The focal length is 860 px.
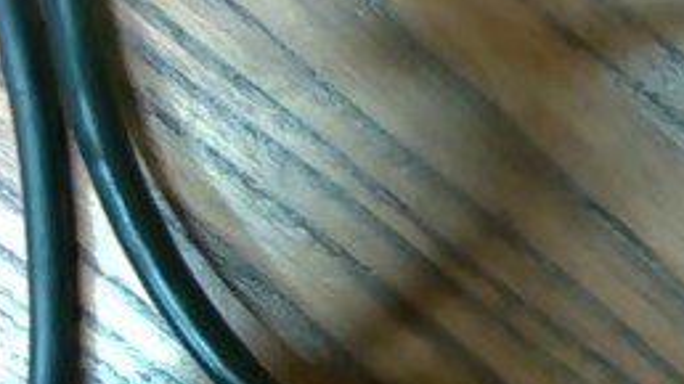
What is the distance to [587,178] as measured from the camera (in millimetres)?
87

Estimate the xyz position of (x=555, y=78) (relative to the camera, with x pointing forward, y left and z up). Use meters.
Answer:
(0.085, -0.022, 0.012)

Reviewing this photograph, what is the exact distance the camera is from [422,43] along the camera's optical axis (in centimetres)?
8.7

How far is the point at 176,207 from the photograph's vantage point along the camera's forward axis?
0.10 meters

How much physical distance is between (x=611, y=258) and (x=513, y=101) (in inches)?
0.77

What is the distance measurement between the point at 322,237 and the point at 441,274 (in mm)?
13

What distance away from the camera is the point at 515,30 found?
0.09 m

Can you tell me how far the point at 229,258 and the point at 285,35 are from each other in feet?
0.08

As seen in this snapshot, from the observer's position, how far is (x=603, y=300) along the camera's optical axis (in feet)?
0.29

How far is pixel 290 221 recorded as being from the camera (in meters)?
0.09

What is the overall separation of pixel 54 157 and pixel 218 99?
18mm

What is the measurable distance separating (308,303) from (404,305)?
0.01 meters

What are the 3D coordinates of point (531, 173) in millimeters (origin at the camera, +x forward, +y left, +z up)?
(88, -20, 2)

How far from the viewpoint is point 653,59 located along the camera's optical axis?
83 millimetres

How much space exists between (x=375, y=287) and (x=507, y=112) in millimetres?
24

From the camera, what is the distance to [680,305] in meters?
0.09

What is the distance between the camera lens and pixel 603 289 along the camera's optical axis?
8.9 centimetres

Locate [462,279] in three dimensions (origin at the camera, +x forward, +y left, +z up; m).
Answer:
(0.091, -0.013, -0.009)
